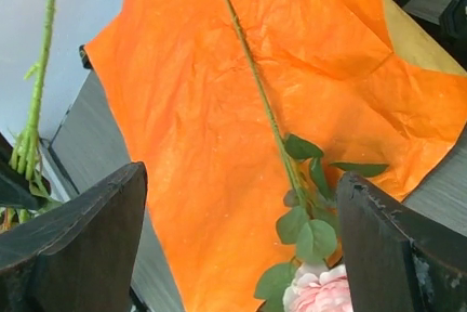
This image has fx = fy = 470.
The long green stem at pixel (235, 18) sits 43.1 cm from the gripper's fingertips.
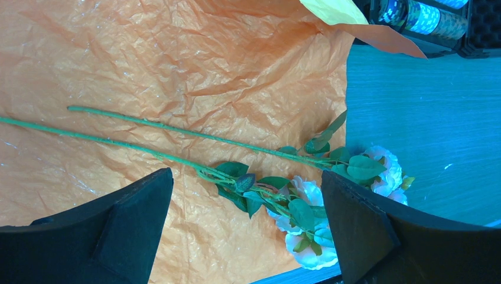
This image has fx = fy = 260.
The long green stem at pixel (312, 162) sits 23.7 cm from the gripper's fingertips.
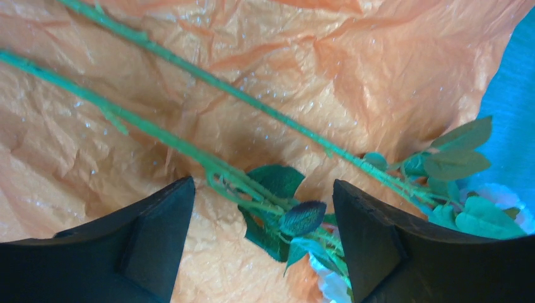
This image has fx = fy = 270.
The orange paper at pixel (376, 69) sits 11.2 cm from the gripper's fingertips.
